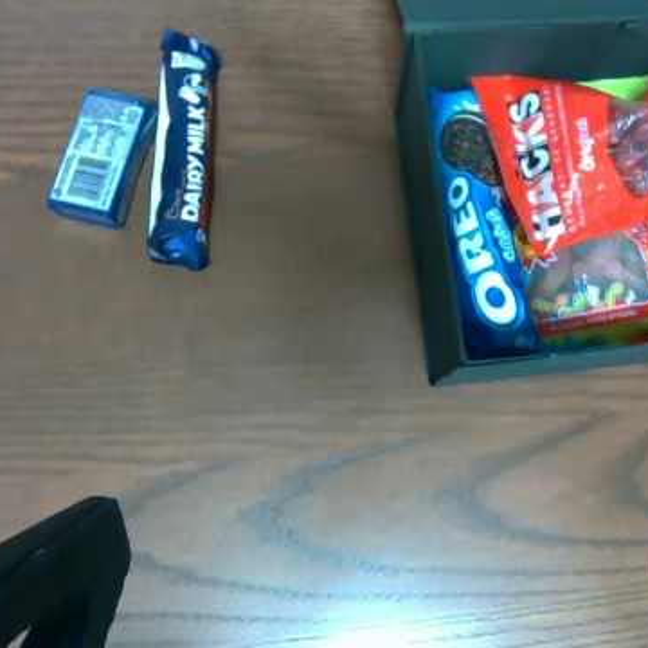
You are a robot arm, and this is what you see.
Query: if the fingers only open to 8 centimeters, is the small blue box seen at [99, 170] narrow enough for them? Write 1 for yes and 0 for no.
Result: 1
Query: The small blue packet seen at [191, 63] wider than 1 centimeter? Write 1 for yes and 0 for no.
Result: 1
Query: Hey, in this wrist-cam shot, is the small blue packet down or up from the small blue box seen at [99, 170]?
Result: up
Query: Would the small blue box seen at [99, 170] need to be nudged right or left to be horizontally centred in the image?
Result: right
